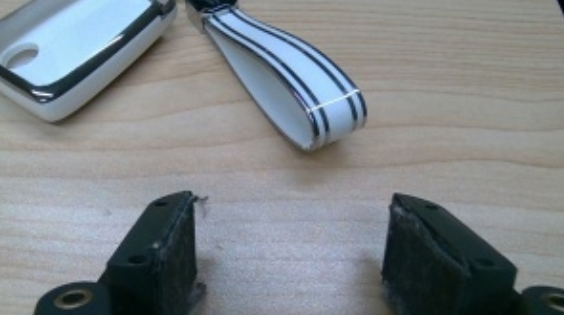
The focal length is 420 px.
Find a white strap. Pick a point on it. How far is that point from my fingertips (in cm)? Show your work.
Where the fingertips would meet: at (290, 235), depth ≈ 11.2 cm
White strap: at (306, 96), depth ≈ 11.4 cm
Forward = object depth − fingertip depth = 11.4 − 11.2 = 0.2 cm
Right of the fingertips ≈ 0.5 cm
Down from the fingertips ≈ -3.8 cm
Straight-line distance = √(forward² + right² + down²) = √(0.2² + 0.5² + (-3.8)²) = 3.8 cm
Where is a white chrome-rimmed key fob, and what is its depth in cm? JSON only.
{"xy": [62, 44], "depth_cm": 13.2}
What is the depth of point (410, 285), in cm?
8.3
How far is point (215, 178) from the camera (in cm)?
12.4
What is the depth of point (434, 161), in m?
0.128
